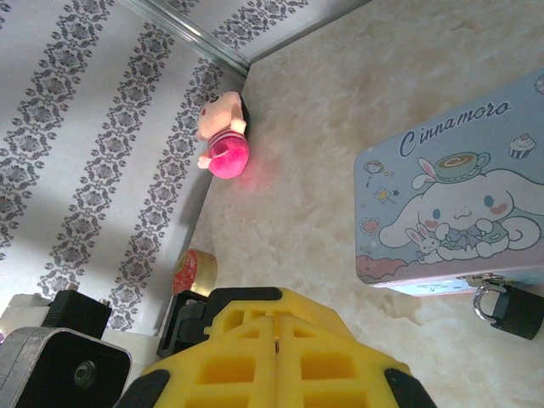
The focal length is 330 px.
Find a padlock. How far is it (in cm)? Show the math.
Pixel: (518, 312)
Edge pixels: (501, 330), (515, 287)
Span in the image = √((515 − 501)² + (330 − 287)²) = 45 px
Real span ≈ 3.1 cm
Distance = focal length × real span / span in the image = 330 × 3.1 / 45 = 22.7 cm
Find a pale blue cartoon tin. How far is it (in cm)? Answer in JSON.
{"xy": [450, 190], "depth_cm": 23.8}
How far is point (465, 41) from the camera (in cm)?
35.5
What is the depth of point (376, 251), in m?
0.270
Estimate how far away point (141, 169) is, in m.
0.734
